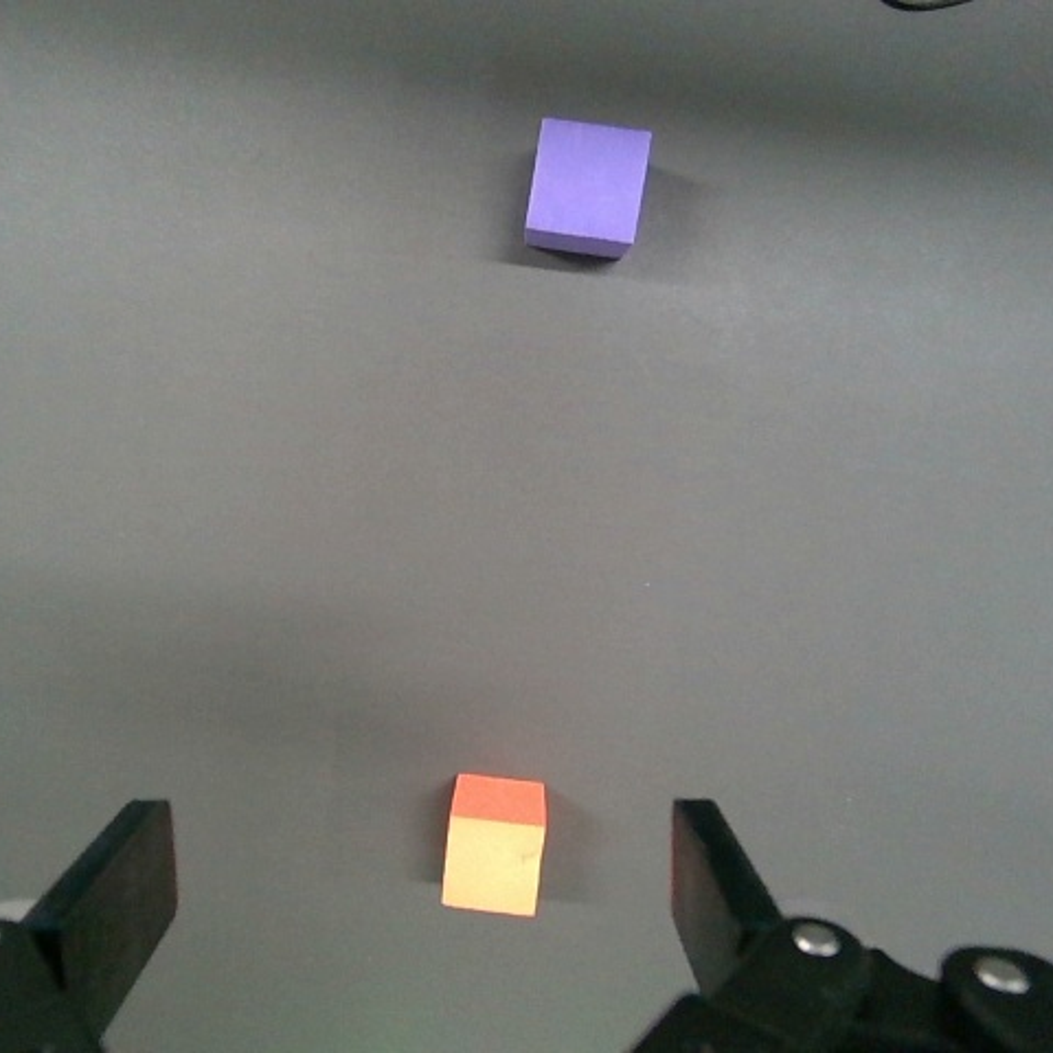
Input: Let's figure out how wide the orange block is. Tell me briefly.
Output: 61 mm, roughly.
